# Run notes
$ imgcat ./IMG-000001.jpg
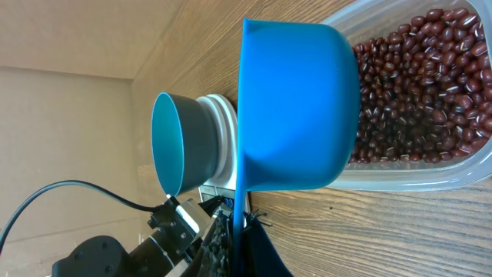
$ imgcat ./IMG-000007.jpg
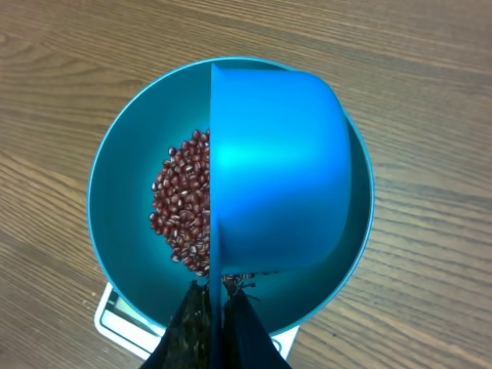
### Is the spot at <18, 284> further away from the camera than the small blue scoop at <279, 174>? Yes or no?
Yes

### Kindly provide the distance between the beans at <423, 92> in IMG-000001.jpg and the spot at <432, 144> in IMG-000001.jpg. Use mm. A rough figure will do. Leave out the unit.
34

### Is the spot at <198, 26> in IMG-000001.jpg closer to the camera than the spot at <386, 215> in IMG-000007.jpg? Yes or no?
No

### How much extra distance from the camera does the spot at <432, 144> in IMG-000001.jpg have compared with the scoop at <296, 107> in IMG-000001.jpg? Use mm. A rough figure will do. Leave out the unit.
59

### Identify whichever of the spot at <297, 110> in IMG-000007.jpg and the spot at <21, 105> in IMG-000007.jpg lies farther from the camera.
spot at <21, 105> in IMG-000007.jpg

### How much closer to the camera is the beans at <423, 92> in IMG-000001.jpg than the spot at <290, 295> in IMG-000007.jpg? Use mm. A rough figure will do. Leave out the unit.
50

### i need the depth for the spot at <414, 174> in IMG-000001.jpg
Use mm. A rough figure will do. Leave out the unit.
140

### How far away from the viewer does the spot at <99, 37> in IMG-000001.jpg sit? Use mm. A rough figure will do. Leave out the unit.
711

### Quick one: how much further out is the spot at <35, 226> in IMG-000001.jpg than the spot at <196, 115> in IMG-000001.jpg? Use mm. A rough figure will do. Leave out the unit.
551

